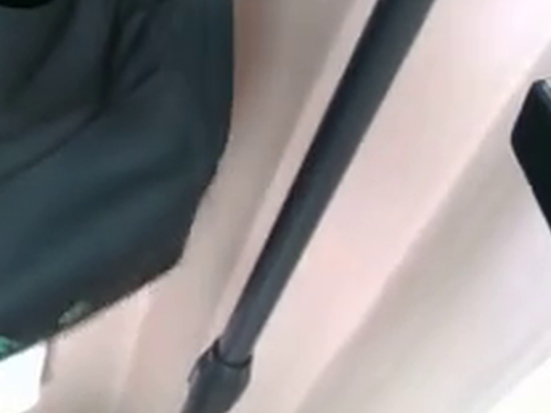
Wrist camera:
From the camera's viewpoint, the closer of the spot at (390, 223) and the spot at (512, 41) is the spot at (512, 41).
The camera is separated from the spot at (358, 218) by 738 mm.
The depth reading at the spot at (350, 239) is 762 mm.
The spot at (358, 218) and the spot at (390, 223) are 26 mm apart.
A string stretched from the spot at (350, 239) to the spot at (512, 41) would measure 259 mm.
